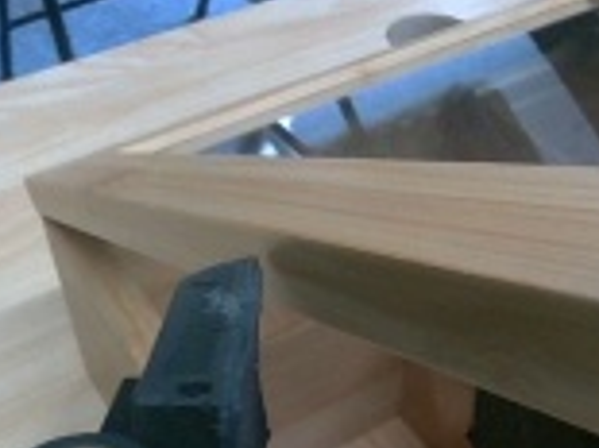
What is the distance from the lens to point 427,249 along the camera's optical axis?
0.091 metres

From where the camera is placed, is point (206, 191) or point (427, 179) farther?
point (206, 191)

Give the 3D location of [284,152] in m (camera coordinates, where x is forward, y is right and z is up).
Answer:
(0.272, -0.005, 0.022)

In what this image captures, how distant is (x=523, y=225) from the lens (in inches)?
3.46

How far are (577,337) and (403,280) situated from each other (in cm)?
2.3

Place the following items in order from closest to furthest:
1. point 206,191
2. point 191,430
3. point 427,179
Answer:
point 191,430 < point 427,179 < point 206,191

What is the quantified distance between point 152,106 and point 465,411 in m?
0.245

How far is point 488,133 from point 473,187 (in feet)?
0.637

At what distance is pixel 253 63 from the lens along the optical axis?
45.5cm

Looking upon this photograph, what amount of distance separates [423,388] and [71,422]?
12.0cm

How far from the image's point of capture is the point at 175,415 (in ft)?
0.242

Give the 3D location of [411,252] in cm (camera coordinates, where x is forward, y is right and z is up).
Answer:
(9.1, 1.2, -0.3)

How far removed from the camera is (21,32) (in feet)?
5.449

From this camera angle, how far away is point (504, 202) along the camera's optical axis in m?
0.094

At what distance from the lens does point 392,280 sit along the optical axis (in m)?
0.095

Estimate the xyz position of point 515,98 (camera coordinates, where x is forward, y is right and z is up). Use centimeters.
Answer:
(29.9, 7.6, 4.3)

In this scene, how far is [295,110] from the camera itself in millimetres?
282

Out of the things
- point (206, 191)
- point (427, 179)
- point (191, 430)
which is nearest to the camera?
point (191, 430)

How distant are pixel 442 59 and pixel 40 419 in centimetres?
19.0

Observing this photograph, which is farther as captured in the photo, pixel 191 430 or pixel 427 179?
pixel 427 179

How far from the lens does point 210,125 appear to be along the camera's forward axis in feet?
0.890

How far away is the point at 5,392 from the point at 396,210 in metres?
0.230
